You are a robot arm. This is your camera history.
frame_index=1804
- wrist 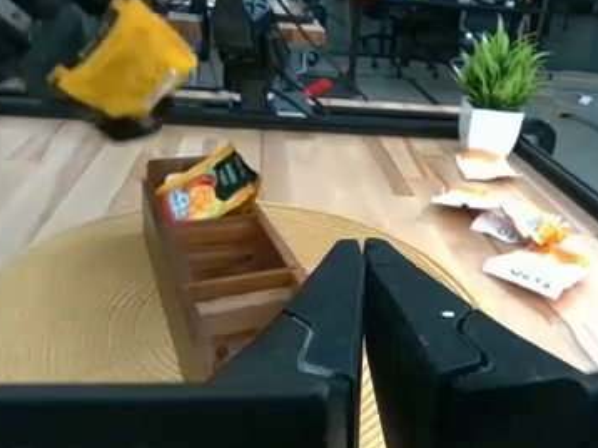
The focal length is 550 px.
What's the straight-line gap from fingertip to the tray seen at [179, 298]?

0.223 meters

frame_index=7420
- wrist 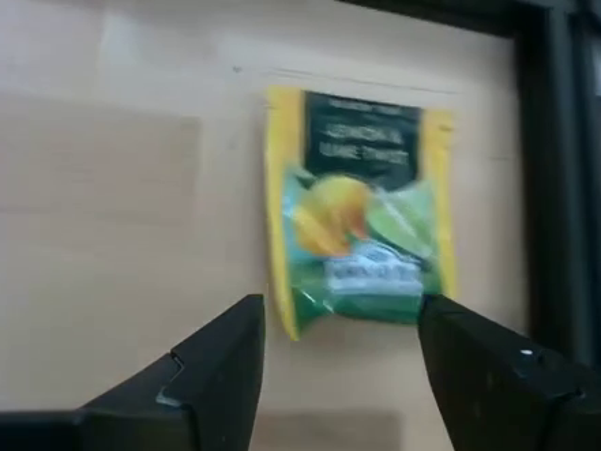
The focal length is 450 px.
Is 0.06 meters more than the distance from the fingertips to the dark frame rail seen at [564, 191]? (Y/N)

N

